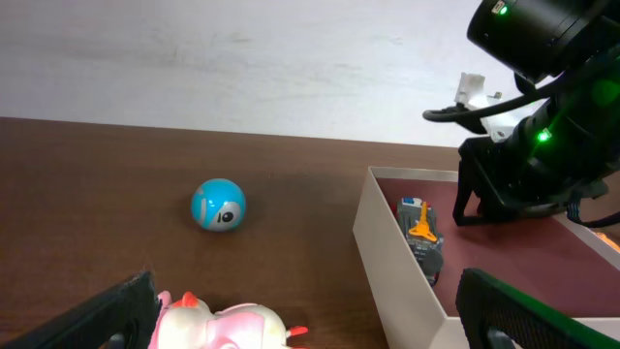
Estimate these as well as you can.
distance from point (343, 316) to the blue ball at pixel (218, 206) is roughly 16.6 cm
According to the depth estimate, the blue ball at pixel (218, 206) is 33.0 cm from the camera.
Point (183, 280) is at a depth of 29.8 cm.
